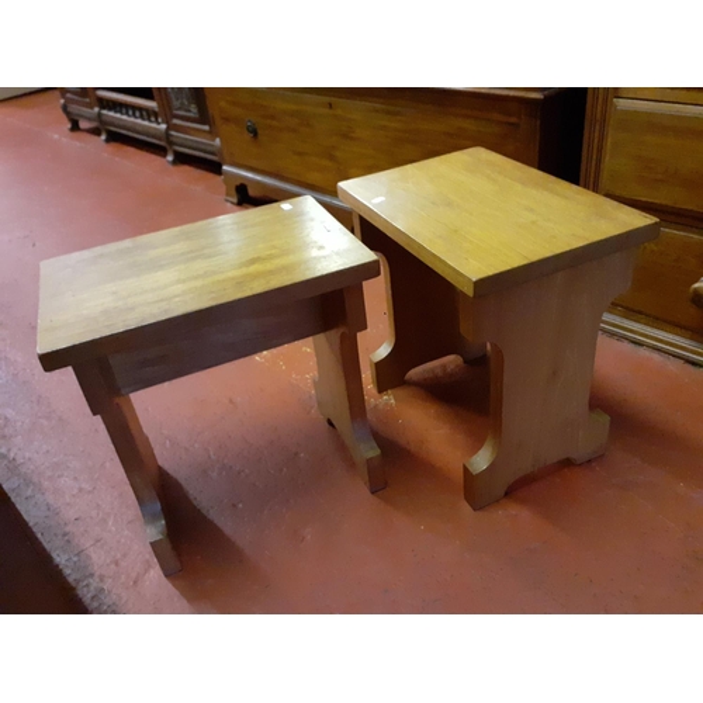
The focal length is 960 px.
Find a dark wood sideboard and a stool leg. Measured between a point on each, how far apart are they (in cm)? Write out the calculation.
Dark wood sideboard: at (383, 135), depth ≈ 184.3 cm
Stool leg: at (540, 373), depth ≈ 128.2 cm
Gap in the image plane ≈ 48.4 cm
Depth gap = 184.3 - 128.2 = 56.1 cm
Straight-line distance = sqrt(gap in the image plane^2 + depth gap^2) = sqrt(48.4^2 + 56.1^2) = 74.1 cm
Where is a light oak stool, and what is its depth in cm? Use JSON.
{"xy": [210, 324], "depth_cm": 118.3}
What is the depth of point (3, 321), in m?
1.972
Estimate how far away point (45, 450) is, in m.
1.571
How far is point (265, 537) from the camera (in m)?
1.372
